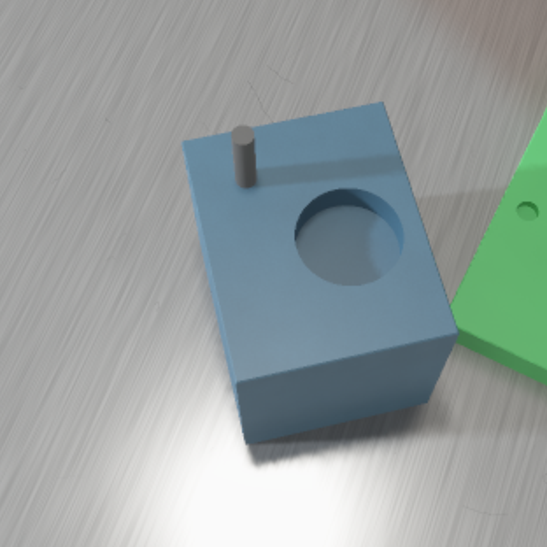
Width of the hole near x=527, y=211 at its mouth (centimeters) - 0.9 cm
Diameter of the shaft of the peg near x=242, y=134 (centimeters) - 0.7 cm
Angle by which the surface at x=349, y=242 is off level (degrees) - 0 deg
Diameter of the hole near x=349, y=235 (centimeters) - 3.4 cm
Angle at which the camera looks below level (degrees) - 65 deg
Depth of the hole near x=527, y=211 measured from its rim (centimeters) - 0.4 cm
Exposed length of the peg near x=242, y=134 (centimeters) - 2.6 cm
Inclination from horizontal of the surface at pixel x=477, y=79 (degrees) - 0 deg
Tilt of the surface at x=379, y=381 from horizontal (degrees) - 90 deg
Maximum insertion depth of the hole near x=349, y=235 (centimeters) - 1.2 cm
